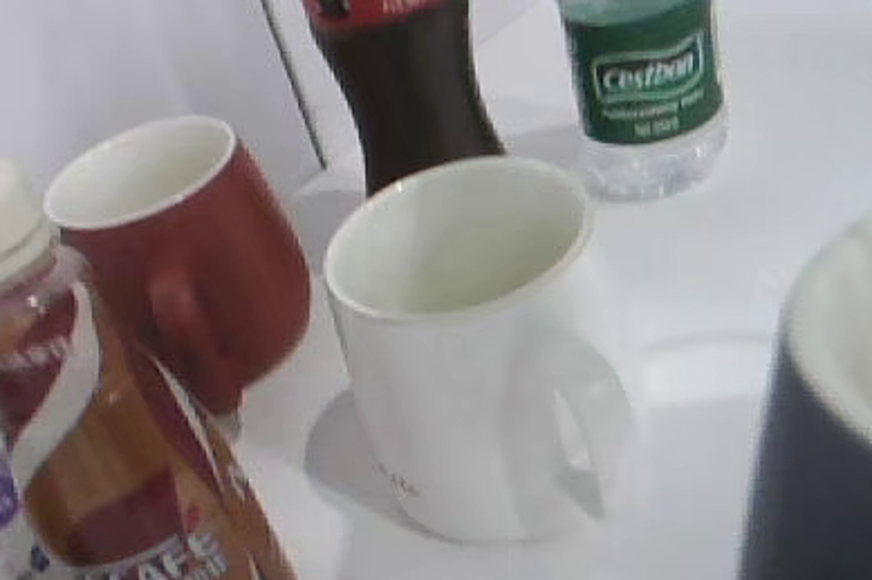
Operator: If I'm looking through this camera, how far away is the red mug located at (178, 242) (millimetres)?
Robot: Looks like 398 mm.
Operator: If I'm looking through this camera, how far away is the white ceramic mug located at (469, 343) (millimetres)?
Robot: Looks like 293 mm.
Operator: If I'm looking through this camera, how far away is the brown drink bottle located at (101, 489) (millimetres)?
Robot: Looks like 276 mm.
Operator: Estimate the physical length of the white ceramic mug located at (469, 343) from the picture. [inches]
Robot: Probably 5 in.
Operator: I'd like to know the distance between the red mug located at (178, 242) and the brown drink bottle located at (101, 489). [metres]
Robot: Around 0.15 m.
